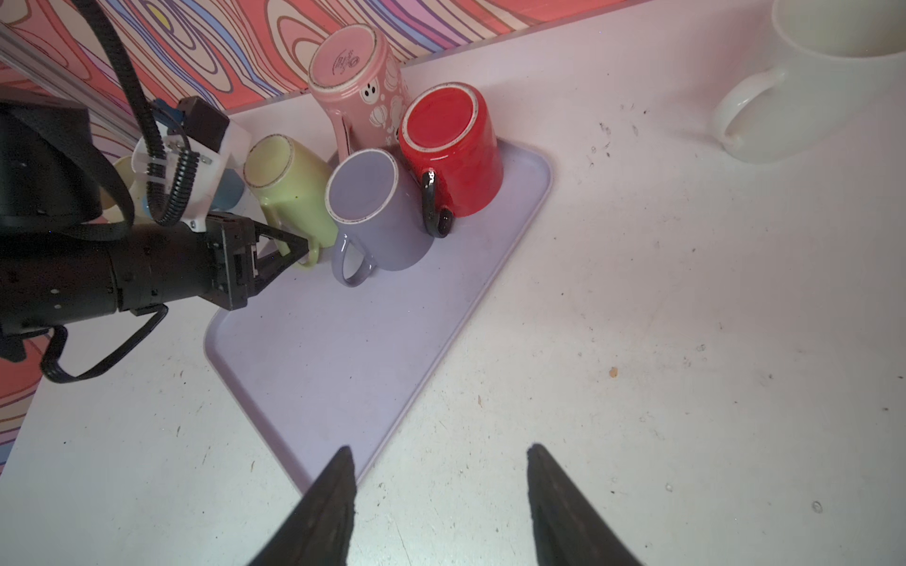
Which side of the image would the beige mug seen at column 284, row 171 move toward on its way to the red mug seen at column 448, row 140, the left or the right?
right
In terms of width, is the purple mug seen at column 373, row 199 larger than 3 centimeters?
yes
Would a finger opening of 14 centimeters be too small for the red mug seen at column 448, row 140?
no
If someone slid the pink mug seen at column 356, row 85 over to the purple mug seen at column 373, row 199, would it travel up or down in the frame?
down
